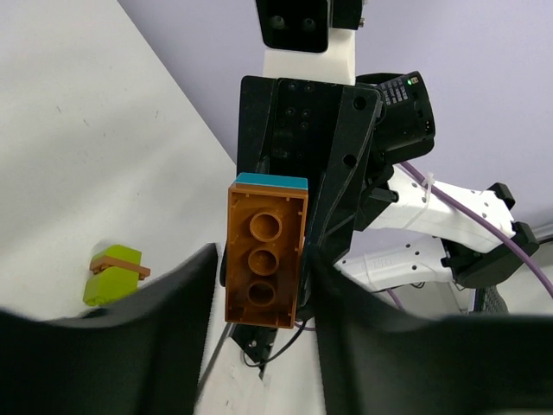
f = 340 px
If the image were rotated 180 degrees, which side of the orange-brown lego at (268, 215) would the lime green lego at (116, 283) be on, left or right?
(A) right
(B) left
Answer:
A
Scanning the image column by column from right to left, which do you reach first, the lime green lego at (116, 283) or the orange-brown lego at (268, 215)?
(A) the orange-brown lego
(B) the lime green lego
Answer:
A
Someone ordered these by distance from the lens, farthest first: the lime green lego at (116, 283), then the orange-brown lego at (268, 215). Is that correct or wrong?
(A) wrong
(B) correct
Answer:
B
If you set aside whichever of the lime green lego at (116, 283) and the orange-brown lego at (268, 215) is farther from the camera, is the orange-brown lego at (268, 215) what remains?
(A) yes
(B) no
Answer:
A
